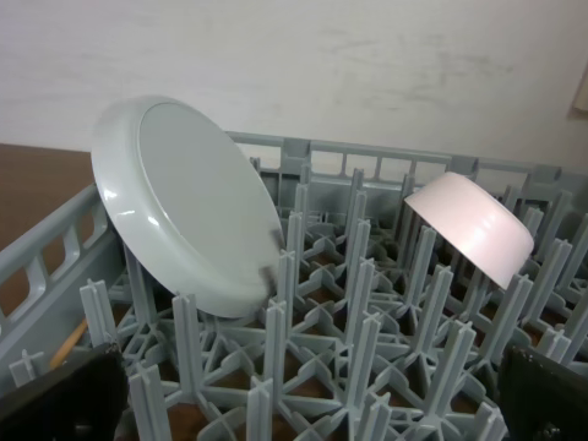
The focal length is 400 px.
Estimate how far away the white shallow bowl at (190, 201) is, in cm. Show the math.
Real size ≈ 16.6 cm
Edges: (108, 108), (266, 297)
Apparent size = √((266 − 108)² + (297 − 108)²) = 246 px
Depth = focal length × real size ÷ apparent size = 400 × 16.6 ÷ 246 = 27.0 cm
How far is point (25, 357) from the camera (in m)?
0.24
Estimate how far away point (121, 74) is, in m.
0.57
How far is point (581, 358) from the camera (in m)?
0.33
